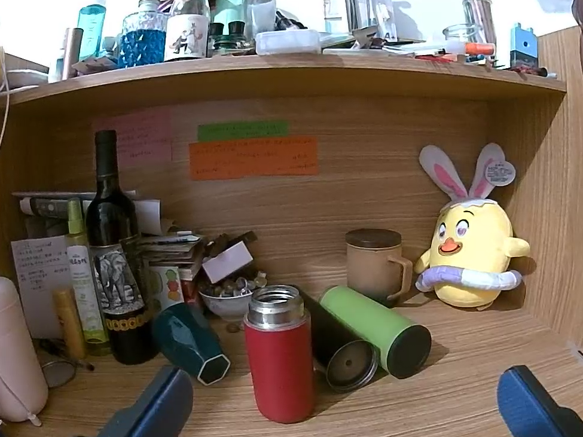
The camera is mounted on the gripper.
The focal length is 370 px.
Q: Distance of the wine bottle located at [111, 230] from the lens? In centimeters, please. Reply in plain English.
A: The depth of the wine bottle located at [111, 230] is 36.1 centimeters.
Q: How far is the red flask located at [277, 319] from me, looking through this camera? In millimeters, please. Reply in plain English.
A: From the lens, the red flask located at [277, 319] is about 302 millimeters away.
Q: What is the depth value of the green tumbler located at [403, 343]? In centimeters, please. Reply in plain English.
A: The green tumbler located at [403, 343] appears at a camera distance of 38.8 centimeters.
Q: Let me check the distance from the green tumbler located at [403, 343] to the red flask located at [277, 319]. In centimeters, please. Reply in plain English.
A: A string stretched from the green tumbler located at [403, 343] to the red flask located at [277, 319] would measure 15.3 centimeters.
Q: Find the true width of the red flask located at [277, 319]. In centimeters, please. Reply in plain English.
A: For the red flask located at [277, 319], the width is 5.6 centimeters.
